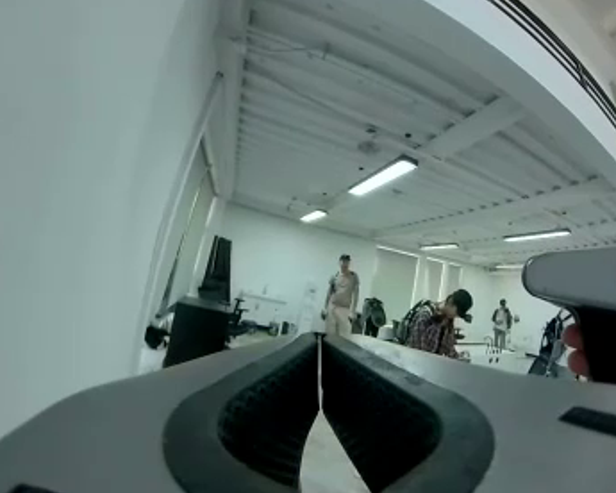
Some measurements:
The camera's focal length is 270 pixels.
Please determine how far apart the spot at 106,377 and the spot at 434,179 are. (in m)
roughly 3.556 meters
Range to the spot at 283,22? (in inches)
roughly 52.1 inches
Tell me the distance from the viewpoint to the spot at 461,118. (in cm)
roughly 185.5 centimeters
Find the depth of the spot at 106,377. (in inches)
roughly 41.9 inches
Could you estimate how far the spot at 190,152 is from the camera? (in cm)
roughly 162.1 centimeters
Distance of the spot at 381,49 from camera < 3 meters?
yep
